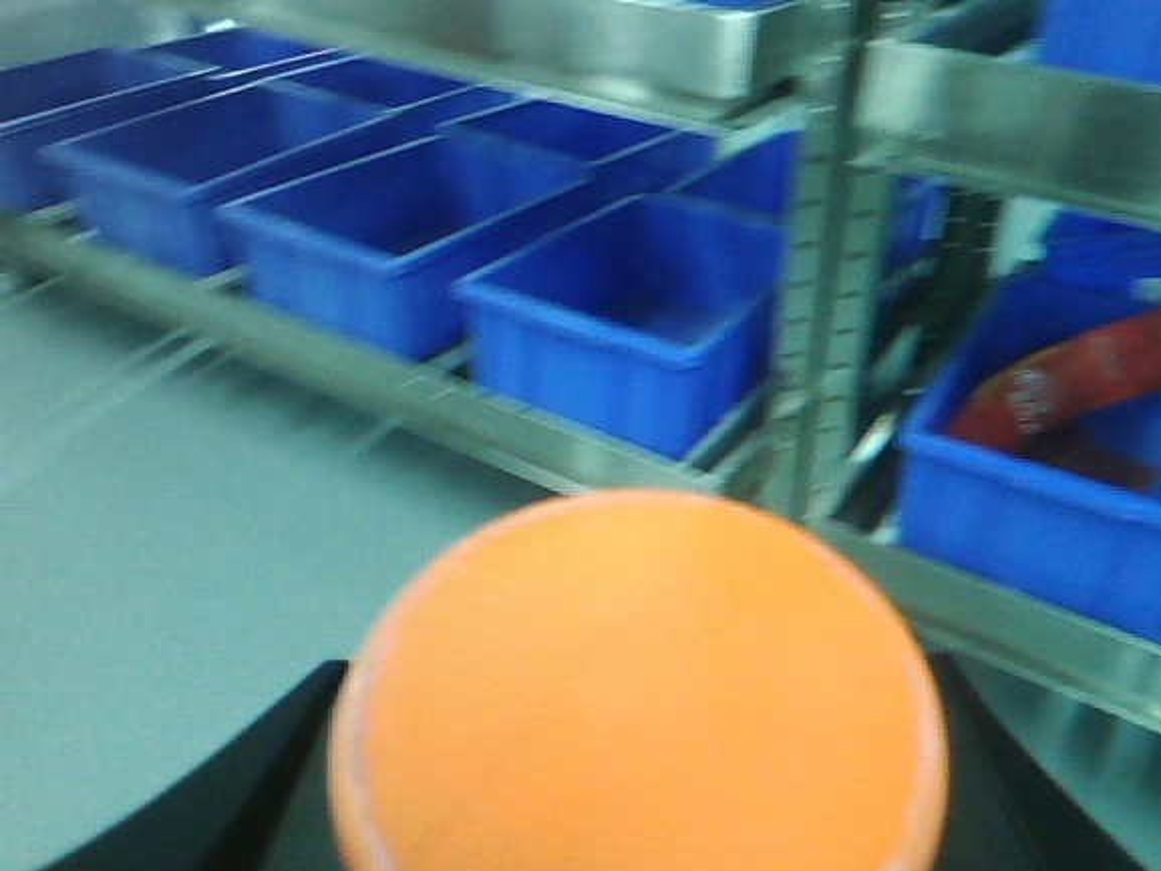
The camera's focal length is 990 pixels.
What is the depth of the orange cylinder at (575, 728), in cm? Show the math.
Physical size: about 5.6 cm
Opposite edges: (333, 728), (942, 728)
Size in the image = 942 - 333 = 609 px
Depth = focal length * physical size / size in the image = 990 * 5.6 / 609 = 9.1 cm
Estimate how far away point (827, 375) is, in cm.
113.3
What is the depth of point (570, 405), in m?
1.25
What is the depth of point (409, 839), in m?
0.09
